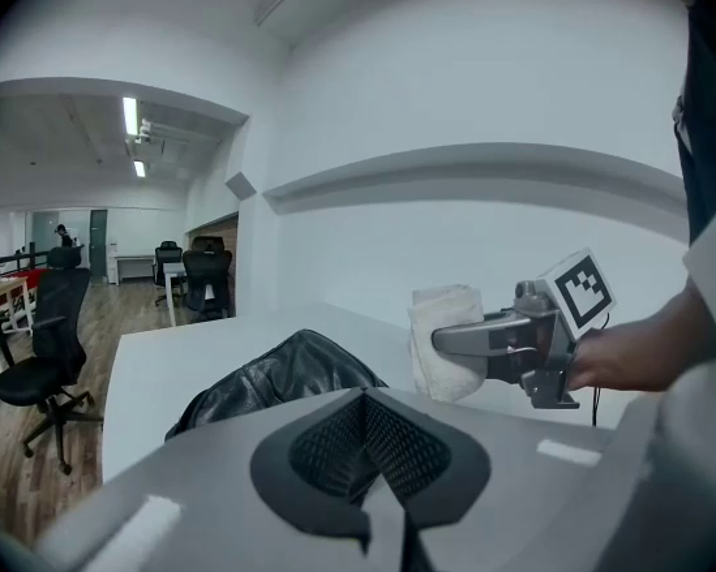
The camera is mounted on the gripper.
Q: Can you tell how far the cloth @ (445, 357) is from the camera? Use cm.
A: 19.7
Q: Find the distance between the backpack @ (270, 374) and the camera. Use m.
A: 0.323
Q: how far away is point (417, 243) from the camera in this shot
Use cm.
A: 84.0
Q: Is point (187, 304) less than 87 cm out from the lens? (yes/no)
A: no
